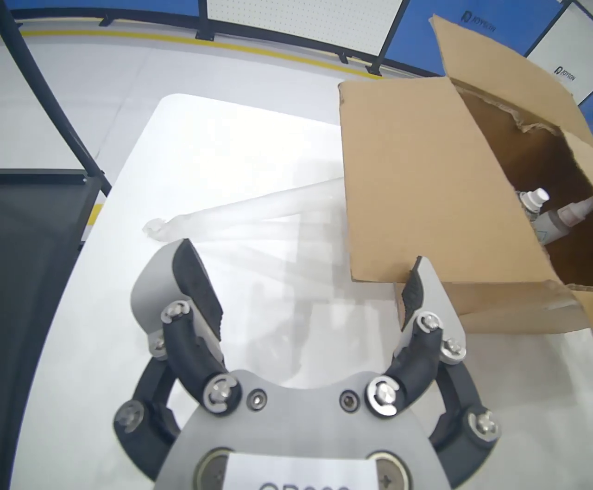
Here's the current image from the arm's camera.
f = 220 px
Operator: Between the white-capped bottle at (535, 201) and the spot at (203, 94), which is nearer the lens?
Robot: white-capped bottle at (535, 201)
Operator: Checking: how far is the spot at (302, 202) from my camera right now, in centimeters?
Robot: 31
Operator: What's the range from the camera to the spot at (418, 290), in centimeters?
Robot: 10
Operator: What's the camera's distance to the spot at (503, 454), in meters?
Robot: 0.21
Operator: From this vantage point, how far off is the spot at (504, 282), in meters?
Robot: 0.12
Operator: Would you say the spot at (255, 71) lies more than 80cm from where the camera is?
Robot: yes
